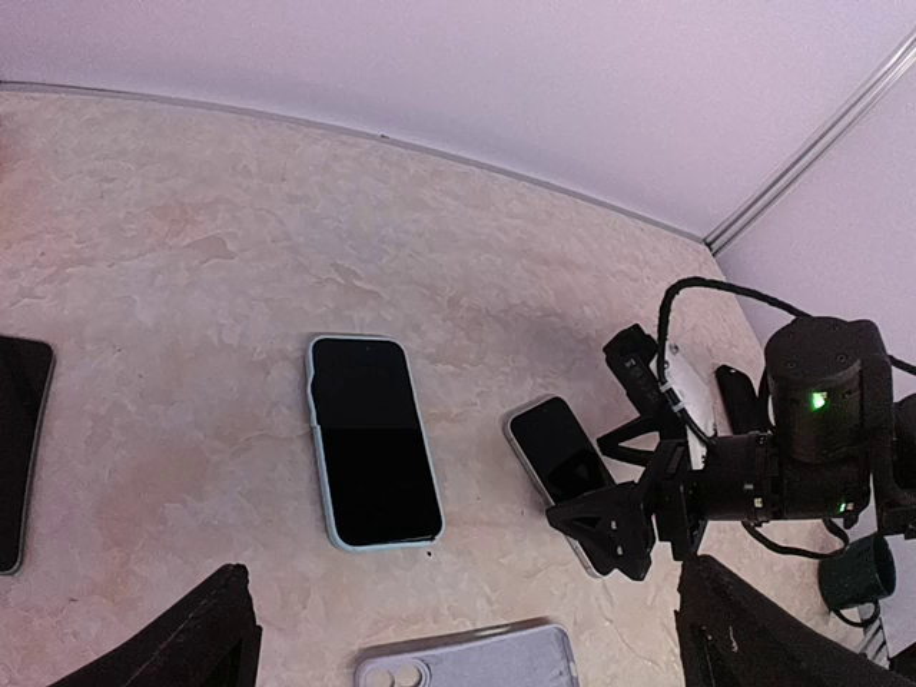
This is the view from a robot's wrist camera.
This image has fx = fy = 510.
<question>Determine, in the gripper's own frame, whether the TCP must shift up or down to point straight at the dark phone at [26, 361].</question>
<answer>In the tool frame, the vertical direction toward the dark phone at [26, 361] is down.</answer>
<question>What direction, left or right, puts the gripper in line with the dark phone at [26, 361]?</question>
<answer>Measured against the claw, the dark phone at [26, 361] lies left.</answer>
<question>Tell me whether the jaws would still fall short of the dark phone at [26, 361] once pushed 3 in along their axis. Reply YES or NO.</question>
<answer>YES</answer>
